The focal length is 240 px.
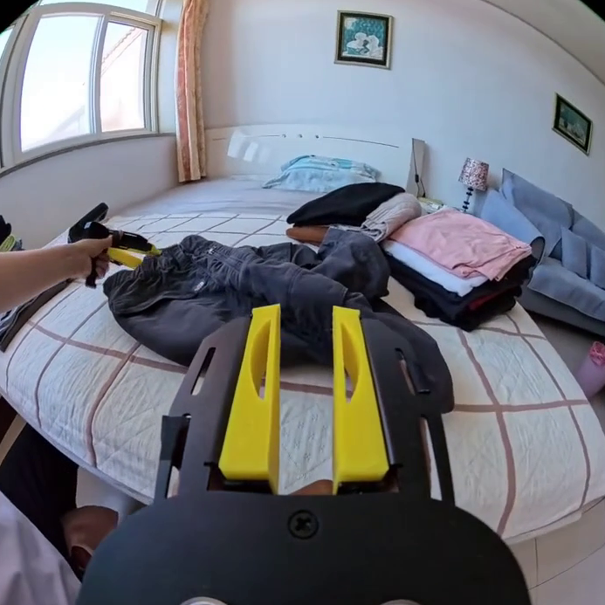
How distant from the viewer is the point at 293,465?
8.51 inches

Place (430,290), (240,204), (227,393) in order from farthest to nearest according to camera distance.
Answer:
(240,204)
(430,290)
(227,393)

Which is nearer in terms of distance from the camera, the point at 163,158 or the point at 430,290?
the point at 430,290

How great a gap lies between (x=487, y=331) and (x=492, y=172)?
7.137 ft

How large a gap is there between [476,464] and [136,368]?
468 mm

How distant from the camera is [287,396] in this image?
0.282 meters

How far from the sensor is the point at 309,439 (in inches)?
9.34

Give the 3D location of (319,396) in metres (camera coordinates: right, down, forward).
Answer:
(0.021, 0.114, 0.282)

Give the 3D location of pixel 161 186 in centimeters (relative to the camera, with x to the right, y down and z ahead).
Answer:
(-115.4, -99.7, 174.9)

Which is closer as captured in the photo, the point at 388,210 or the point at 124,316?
the point at 124,316

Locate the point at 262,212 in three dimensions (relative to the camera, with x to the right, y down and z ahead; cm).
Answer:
(-17.8, -40.4, 105.9)

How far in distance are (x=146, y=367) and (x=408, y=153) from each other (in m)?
2.288

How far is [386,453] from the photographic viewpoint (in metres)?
0.057

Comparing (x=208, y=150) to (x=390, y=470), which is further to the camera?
(x=208, y=150)

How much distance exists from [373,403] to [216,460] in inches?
1.99

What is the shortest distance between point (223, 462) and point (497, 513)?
0.306m

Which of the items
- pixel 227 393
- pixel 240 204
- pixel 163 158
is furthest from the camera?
pixel 163 158

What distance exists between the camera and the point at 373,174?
182.7 cm

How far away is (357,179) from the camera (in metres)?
1.641

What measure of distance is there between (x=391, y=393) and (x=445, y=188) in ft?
7.881

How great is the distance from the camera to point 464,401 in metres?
0.266

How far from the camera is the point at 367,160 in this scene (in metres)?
1.881

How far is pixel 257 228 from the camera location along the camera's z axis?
33.60 inches
